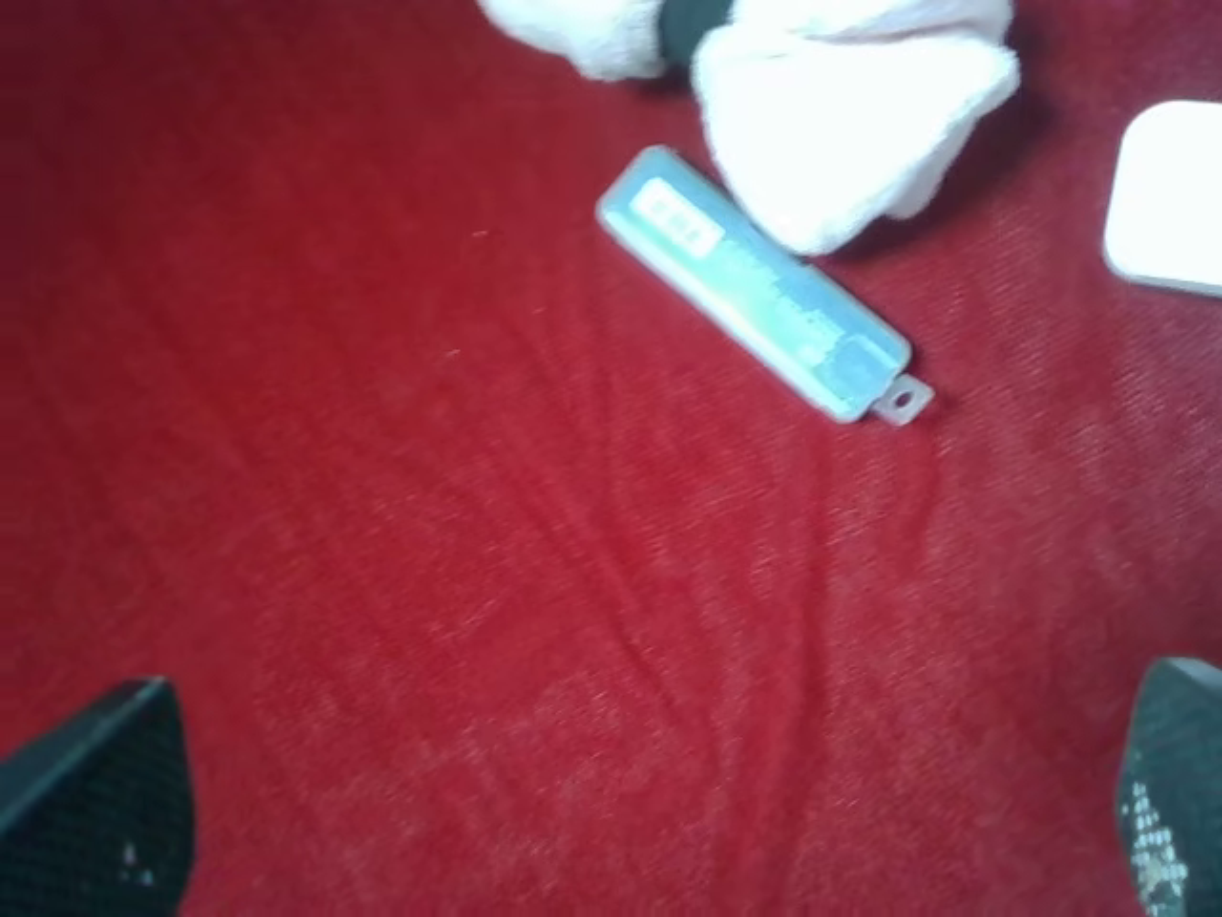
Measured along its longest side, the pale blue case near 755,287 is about 14.3cm.
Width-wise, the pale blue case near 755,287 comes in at 3.7cm.
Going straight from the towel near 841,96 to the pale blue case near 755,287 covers 7.6cm.
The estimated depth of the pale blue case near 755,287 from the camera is 42.3cm.
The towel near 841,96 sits 37.2cm from the camera.
